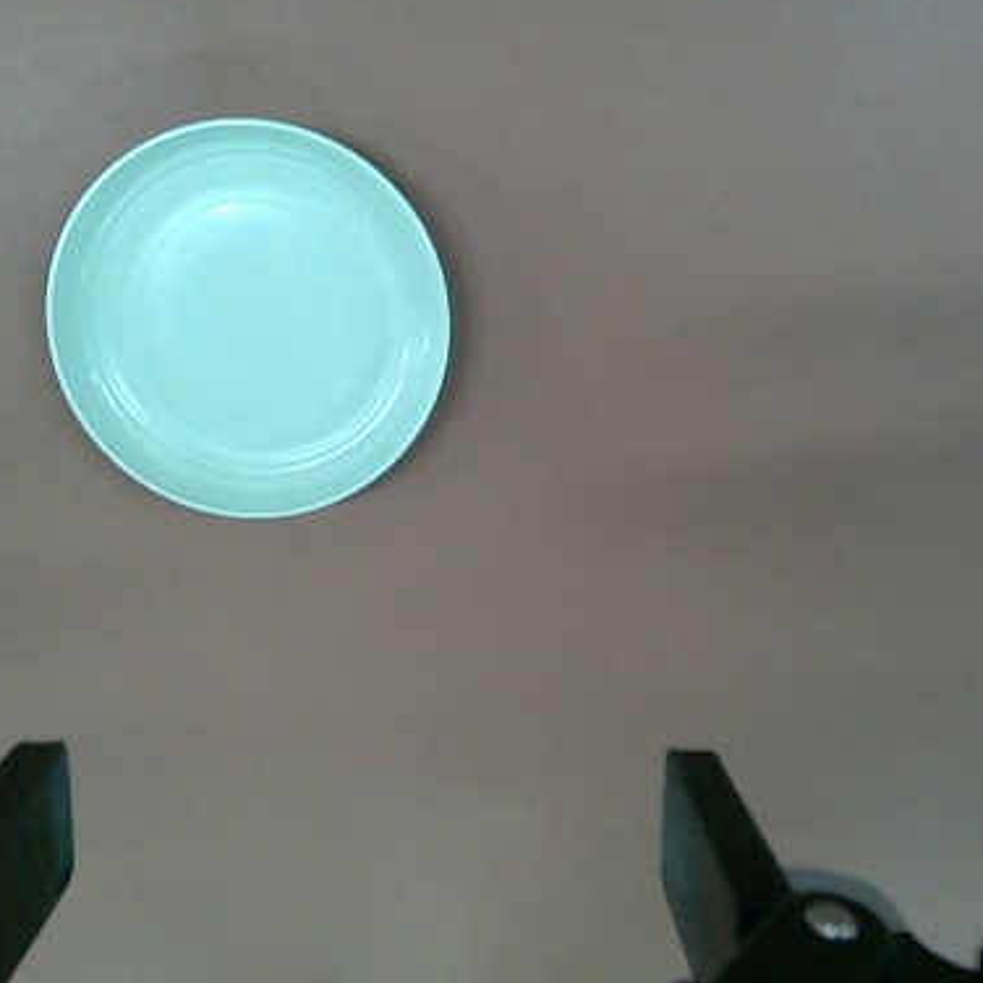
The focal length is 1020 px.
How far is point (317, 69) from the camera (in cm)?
49.4
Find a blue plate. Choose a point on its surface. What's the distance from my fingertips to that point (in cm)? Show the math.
Where the fingertips would meet: pixel (376, 772), depth ~ 16.4 cm
Blue plate: pixel (247, 294), depth ~ 51.6 cm
Forward = object depth - fingertip depth = 51.6 - 16.4 = 35.2 cm
Right of the fingertips ~ -8.9 cm
Down from the fingertips ~ -11.6 cm
Total distance = sqrt(forward**2 + right**2 + down**2) = sqrt(35.2**2 + (-8.9)**2 + (-11.6)**2) = 38.1 cm
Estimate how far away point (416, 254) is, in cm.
49.5
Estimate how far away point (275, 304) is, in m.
0.517
